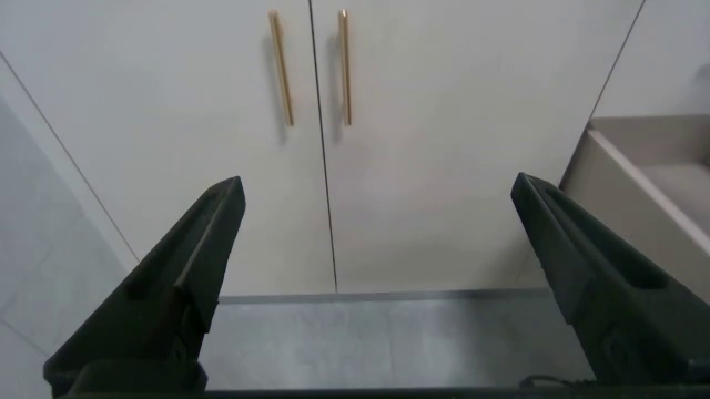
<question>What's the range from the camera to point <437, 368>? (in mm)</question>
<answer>Maybe 795 millimeters.</answer>
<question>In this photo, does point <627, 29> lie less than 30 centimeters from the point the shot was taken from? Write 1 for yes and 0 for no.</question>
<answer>0</answer>
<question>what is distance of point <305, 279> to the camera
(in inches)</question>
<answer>Looks like 30.8 inches.</answer>
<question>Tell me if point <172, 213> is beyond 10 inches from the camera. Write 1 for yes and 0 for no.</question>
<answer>1</answer>
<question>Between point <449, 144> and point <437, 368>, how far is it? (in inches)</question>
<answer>About 20.2 inches apart.</answer>
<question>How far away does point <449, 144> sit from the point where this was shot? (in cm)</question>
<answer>About 55.9 centimeters.</answer>
